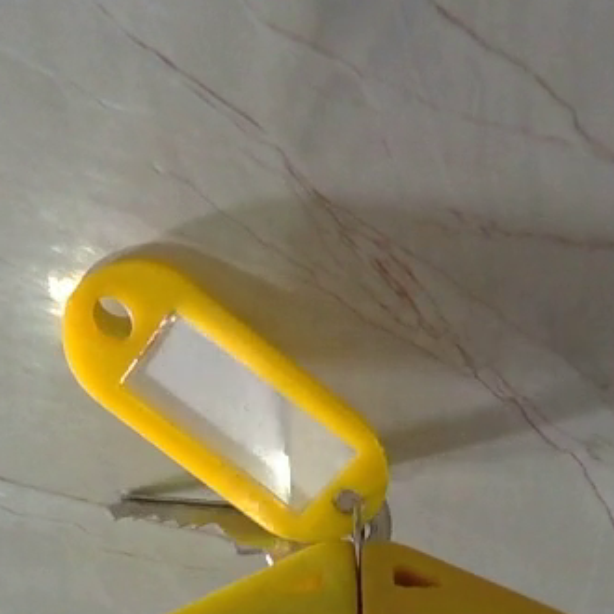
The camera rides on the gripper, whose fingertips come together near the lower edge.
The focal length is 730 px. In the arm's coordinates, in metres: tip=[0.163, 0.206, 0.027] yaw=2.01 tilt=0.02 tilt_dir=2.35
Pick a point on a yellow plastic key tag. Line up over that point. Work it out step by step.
Yellow plastic key tag: at (166, 361)
Where the gripper would land: (355, 496)
Offset right in the picture ≈ -0.026 m
Offset up in the picture ≈ 0.023 m
Picture right, in the arm's axes = (cos(yaw), sin(yaw)) = (cos(2.01), sin(2.01)) = (-0.425, 0.905)
Picture up, in the arm's axes = (-sin(yaw), cos(yaw)) = (-0.905, -0.425)
Move = offset right × picture right + offset up × picture up = -0.026 × (-0.425, 0.905) + 0.023 × (-0.905, -0.425) = (-0.010, -0.033) m
New position = tip + move = (0.163, 0.206) + (-0.010, -0.033) = (0.153, 0.173) m
Distance to move = √((-0.010)² + (-0.033)²) = 0.034 m
Lined up before moving (within 0.02 m)? 0.034 ≥ 0.02, so no
